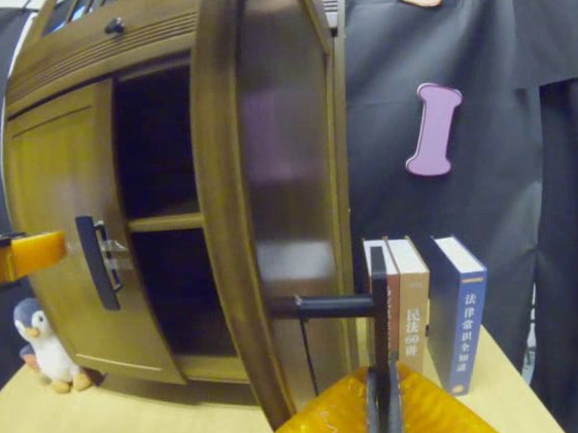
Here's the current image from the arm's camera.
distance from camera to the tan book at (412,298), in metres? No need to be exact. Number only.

0.37

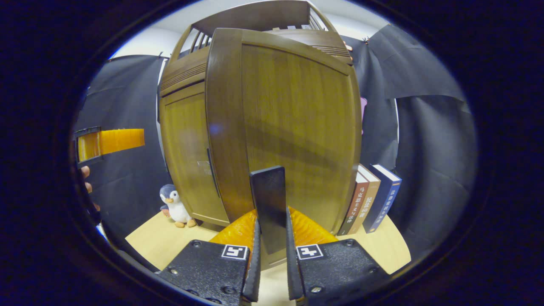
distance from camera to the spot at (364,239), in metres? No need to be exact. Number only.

0.30

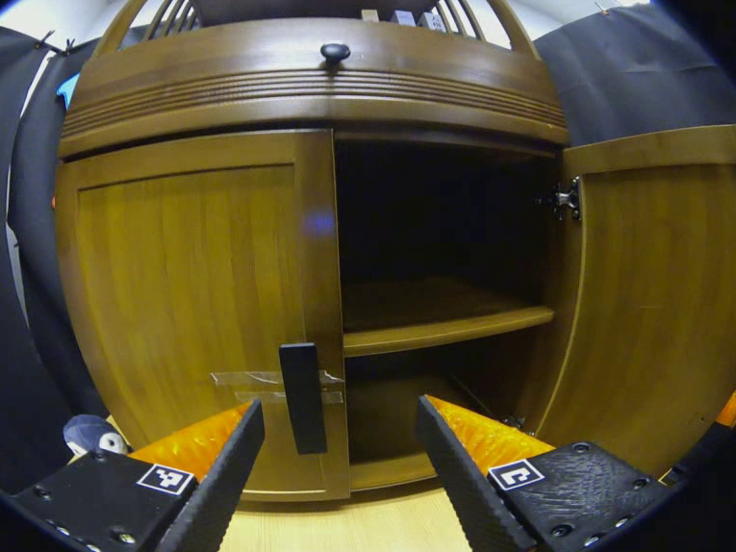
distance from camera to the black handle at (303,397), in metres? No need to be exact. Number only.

0.24

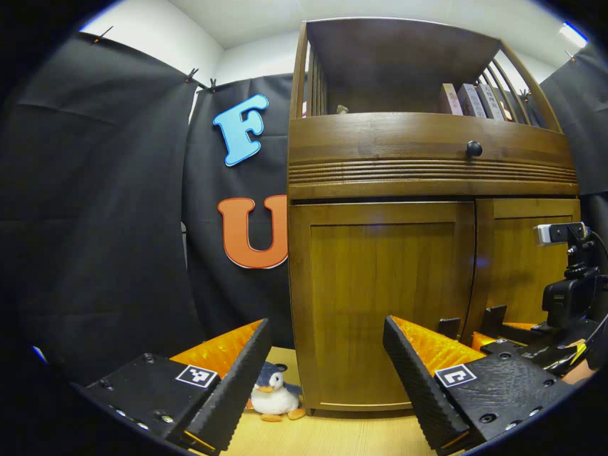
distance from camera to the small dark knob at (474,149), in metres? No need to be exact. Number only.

0.23

